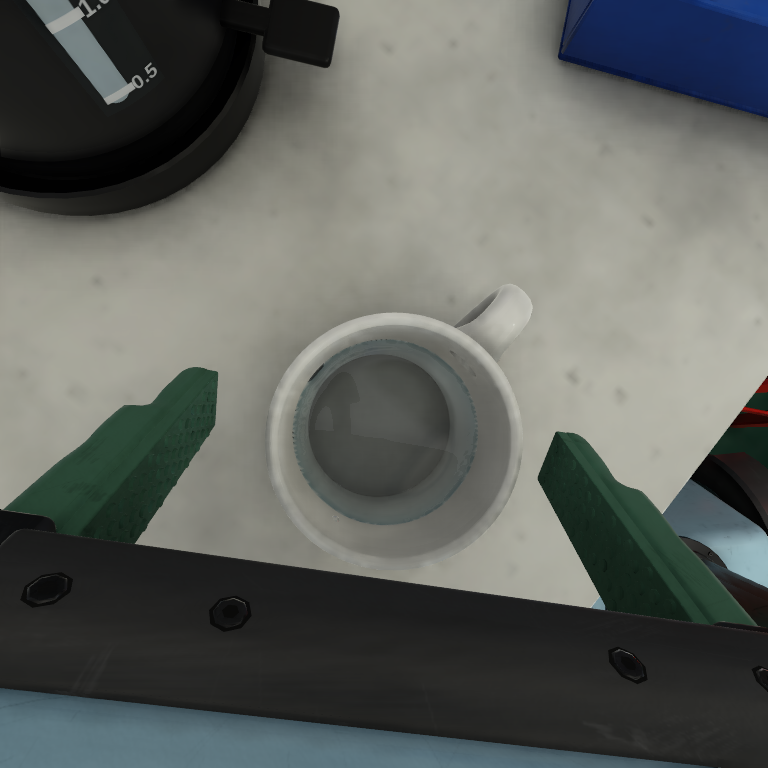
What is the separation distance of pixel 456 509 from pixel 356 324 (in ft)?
0.25

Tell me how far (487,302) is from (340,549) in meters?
0.11

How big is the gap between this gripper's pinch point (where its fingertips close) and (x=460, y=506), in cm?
4.0

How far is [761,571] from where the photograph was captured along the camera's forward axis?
0.67m

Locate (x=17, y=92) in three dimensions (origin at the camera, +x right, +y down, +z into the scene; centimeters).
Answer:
(-12.5, -9.9, 15.6)

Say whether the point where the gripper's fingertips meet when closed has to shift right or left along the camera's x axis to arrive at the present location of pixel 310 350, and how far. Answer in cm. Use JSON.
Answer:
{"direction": "left", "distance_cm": 2.3}

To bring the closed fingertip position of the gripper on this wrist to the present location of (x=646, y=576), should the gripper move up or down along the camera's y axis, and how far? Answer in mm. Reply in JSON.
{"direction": "down", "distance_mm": 27}

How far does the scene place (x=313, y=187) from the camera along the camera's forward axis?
234 millimetres

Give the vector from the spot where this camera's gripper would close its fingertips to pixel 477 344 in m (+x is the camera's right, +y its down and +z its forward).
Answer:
(0.028, -0.027, -0.009)

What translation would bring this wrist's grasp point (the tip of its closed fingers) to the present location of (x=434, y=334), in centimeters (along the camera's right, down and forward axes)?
(1.5, -3.0, -0.6)

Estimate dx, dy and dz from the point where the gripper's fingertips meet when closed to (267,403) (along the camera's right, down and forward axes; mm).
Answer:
(-60, -5, 78)

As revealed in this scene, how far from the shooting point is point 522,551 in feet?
0.79

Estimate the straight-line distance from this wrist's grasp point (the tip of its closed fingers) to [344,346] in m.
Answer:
0.03

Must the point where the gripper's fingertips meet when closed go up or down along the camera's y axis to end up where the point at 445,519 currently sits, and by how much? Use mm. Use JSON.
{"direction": "down", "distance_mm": 33}

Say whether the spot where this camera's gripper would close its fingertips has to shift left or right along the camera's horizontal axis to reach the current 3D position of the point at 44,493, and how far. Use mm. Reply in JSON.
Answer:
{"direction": "left", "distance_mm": 62}

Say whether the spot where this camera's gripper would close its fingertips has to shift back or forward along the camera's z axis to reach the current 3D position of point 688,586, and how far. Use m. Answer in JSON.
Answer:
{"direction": "back", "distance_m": 0.059}

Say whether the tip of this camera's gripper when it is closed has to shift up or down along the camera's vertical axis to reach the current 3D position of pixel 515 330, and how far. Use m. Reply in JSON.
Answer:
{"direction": "up", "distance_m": 0.033}

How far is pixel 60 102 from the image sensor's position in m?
0.16

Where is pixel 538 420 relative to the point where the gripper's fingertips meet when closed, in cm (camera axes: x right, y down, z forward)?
(8.1, 0.5, 9.1)

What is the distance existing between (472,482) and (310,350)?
0.08 metres
